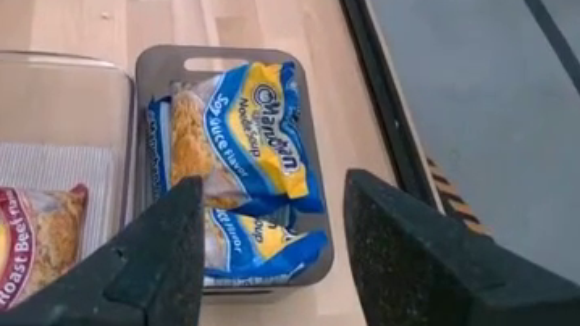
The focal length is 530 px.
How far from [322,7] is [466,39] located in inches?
54.76

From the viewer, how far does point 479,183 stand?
1573 mm

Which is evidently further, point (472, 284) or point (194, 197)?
point (194, 197)

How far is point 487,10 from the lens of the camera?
193.8 centimetres

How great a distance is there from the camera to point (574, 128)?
176.3cm

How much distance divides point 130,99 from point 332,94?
229 millimetres

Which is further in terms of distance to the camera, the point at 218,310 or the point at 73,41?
the point at 73,41

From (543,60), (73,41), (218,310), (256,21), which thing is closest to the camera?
(218,310)

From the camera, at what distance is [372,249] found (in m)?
0.094

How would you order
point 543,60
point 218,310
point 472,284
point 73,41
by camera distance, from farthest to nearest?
point 543,60 > point 73,41 > point 218,310 > point 472,284

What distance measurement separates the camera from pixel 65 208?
38.4cm

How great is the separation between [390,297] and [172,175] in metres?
0.279

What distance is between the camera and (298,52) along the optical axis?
0.549 meters

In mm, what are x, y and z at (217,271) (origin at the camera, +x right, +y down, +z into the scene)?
(-43, 62, 308)

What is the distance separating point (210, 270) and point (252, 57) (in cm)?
18.3

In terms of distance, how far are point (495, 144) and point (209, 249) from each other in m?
1.490

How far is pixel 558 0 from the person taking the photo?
2.049 m

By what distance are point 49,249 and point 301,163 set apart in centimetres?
18.7

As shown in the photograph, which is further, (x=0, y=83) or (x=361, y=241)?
(x=0, y=83)

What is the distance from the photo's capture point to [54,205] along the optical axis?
37.7 centimetres

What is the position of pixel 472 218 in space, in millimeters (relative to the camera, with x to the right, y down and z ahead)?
(485, 146, 1516)

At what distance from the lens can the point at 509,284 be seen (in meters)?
0.068

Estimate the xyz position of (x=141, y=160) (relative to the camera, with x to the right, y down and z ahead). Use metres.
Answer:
(-0.108, -0.002, 0.372)
